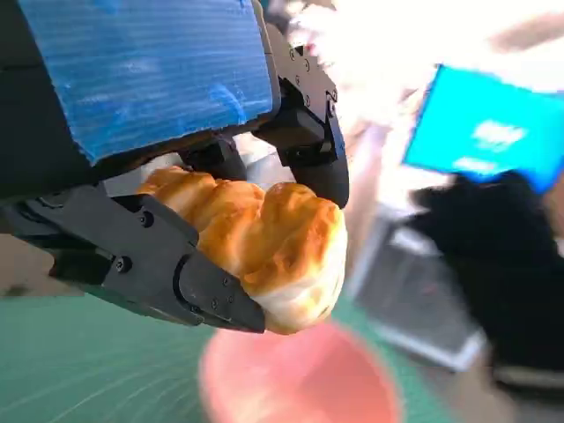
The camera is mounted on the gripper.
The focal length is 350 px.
I'd like the distance from the camera to the pink bowl located at column 300, row 378.

40.8 centimetres

Please tell me the depth of the spot at pixel column 465, row 126 as seen from the camera.

103.9 centimetres

From the camera, how far is the spot at pixel column 274, row 410?

37.3 centimetres

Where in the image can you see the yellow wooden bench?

not in the image

